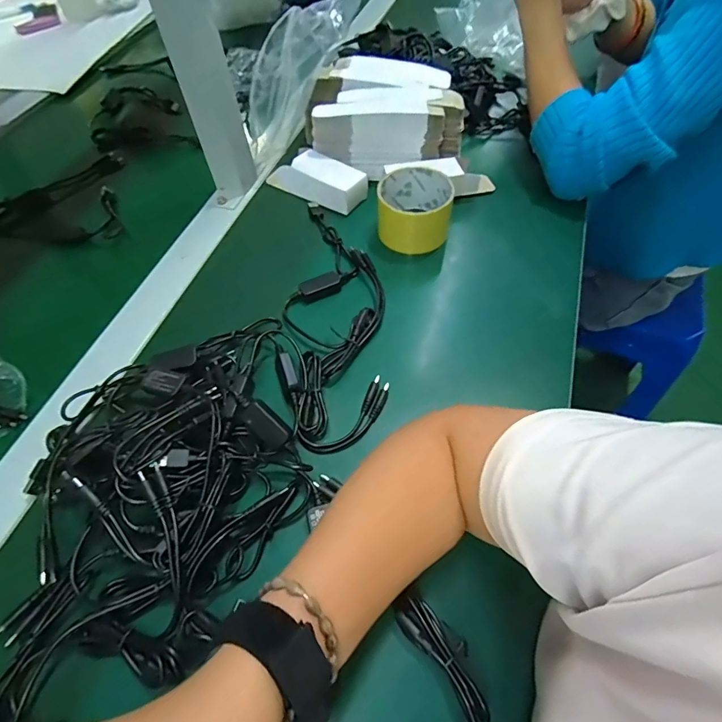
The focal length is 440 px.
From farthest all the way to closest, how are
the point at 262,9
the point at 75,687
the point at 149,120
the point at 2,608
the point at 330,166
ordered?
the point at 262,9 → the point at 149,120 → the point at 330,166 → the point at 2,608 → the point at 75,687

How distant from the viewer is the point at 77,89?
29.57 inches

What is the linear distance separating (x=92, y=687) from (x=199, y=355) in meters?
0.25

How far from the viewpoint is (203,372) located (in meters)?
0.40

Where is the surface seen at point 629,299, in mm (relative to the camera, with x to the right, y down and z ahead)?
(433, -99, 713)

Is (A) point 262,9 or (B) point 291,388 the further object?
(A) point 262,9

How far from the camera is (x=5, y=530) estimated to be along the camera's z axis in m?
0.36

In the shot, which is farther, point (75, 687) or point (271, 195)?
point (271, 195)

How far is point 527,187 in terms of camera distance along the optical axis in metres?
0.55

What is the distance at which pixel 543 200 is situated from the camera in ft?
1.75

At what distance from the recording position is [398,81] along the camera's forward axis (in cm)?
57.1

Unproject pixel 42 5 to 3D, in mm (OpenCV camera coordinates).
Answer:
(-692, -770, 959)

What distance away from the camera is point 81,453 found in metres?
0.35

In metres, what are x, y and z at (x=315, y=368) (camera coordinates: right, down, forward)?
(-0.041, 0.006, 0.398)

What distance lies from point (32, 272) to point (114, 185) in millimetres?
186

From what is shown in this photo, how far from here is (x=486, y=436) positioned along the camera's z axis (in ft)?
0.92

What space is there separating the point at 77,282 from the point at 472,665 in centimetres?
75.7

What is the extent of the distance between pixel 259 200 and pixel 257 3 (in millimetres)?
571

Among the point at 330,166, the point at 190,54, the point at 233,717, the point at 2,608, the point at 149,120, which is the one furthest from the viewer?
the point at 149,120

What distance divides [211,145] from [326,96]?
157 millimetres

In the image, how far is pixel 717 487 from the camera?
153 mm

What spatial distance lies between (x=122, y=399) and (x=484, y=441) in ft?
1.02

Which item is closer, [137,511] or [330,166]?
[137,511]
